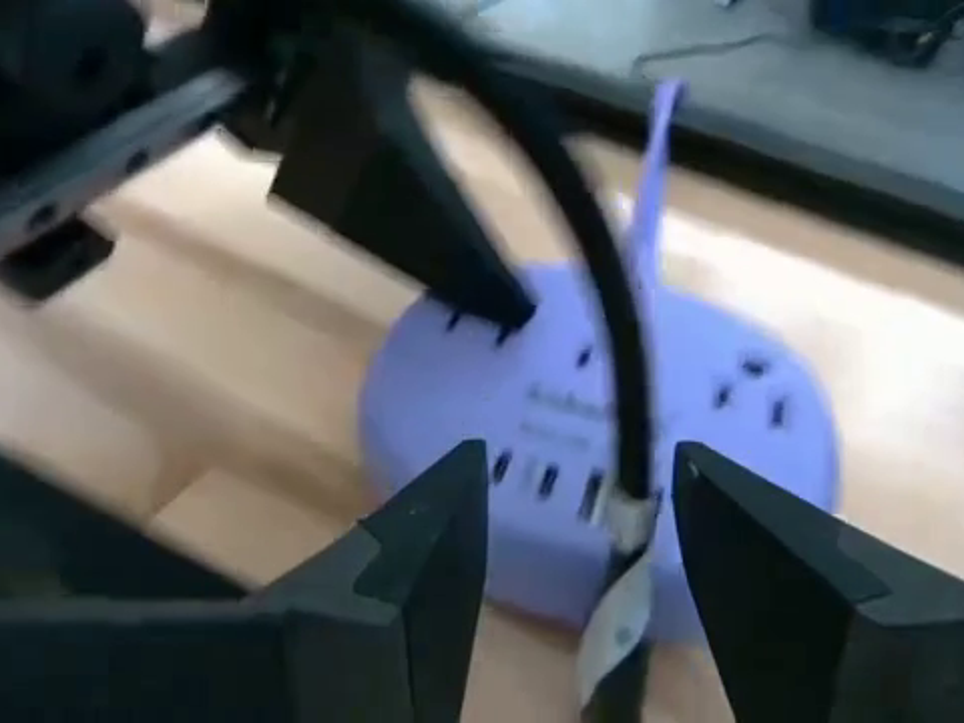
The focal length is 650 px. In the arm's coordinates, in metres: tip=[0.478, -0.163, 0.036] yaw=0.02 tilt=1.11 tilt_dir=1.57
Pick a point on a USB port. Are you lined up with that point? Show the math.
USB port: at (551, 470)
Where the gripper would land if lowered straight down: (573, 532)
Gap right in the picture ≈ -0.004 m
Gap up in the picture ≈ 0.014 m
Picture right, in the arm's axes = (cos(yaw), sin(yaw)) = (cos(0.02), sin(0.02)) = (1.000, 0.020)
Picture up, in the arm's axes = (-sin(yaw), cos(yaw)) = (-0.020, 1.000)
Move = gap right × picture right + gap up × picture up = -0.004 × (1.000, 0.020) + 0.014 × (-0.020, 1.000) = (-0.004, 0.014) m
Target = tip + move = (0.478, -0.163) + (-0.004, 0.014) = (0.474, -0.149) m
Length of the move = √((-0.004)² + 0.014²) = 0.015 m
Lined up (within 0.02 m)? 0.015 < 0.02, so yes
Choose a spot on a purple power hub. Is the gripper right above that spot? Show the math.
Purple power hub: at (460, 382)
Where the gripper would land if lowered straight down: (573, 532)
Gap right in the picture ≈ -0.023 m
Gap up in the picture ≈ 0.036 m
Picture right, in the arm's axes = (cos(yaw), sin(yaw)) = (cos(0.02), sin(0.02)) = (1.000, 0.020)
Picture up, in the arm's axes = (-sin(yaw), cos(yaw)) = (-0.020, 1.000)
Move = gap right × picture right + gap up × picture up = -0.023 × (1.000, 0.020) + 0.036 × (-0.020, 1.000) = (-0.024, 0.036) m
Target = tip + move = (0.478, -0.163) + (-0.024, 0.036) = (0.454, -0.127) m
Length of the move = √((-0.024)² + 0.036²) = 0.043 m
Lined up (within 0.02 m)? 0.043 ≥ 0.02, so no
